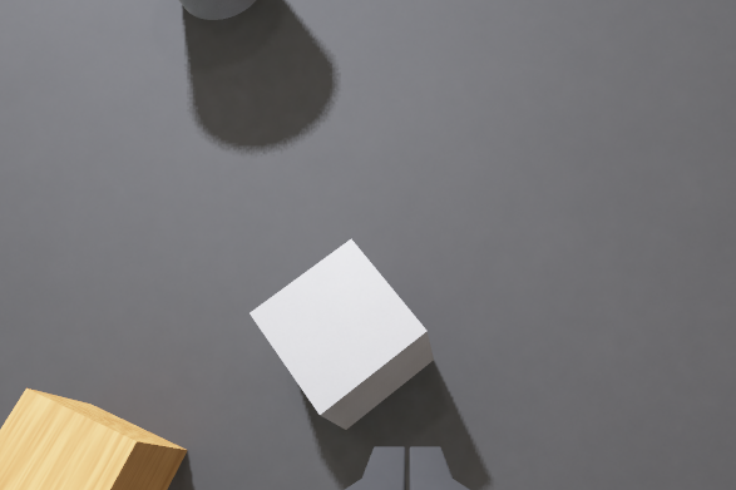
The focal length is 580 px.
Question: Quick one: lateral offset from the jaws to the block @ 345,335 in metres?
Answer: 0.022 m left

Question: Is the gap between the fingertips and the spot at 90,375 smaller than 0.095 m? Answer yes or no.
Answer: No

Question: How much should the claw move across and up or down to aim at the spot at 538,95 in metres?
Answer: 0.064 m right, then 0.077 m up

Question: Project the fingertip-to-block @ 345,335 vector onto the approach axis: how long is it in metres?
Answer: Approx. 0.070 m

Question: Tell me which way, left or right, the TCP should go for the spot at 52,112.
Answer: Left

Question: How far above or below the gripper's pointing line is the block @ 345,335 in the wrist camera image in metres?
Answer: 0.004 m up

